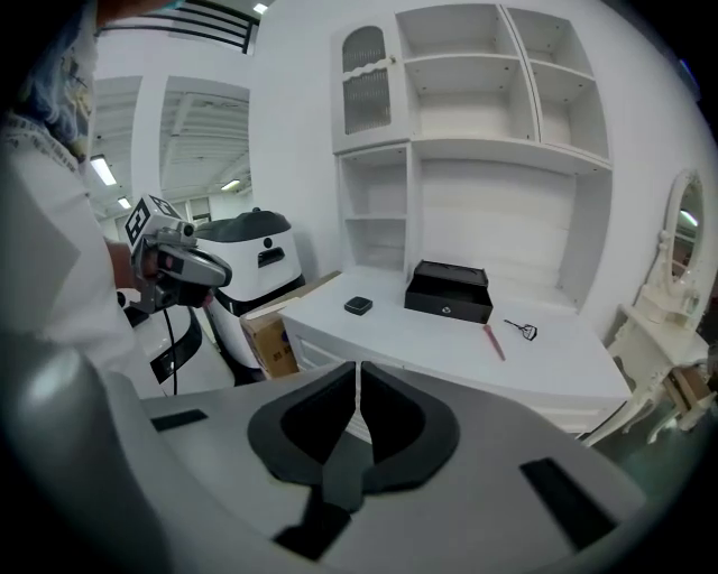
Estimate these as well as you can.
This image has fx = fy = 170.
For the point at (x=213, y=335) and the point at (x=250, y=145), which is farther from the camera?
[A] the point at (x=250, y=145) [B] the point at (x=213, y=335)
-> A
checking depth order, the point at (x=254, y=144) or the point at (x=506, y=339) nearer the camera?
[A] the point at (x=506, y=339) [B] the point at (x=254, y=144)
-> A
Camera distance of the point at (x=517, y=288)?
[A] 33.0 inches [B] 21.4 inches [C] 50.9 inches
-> B
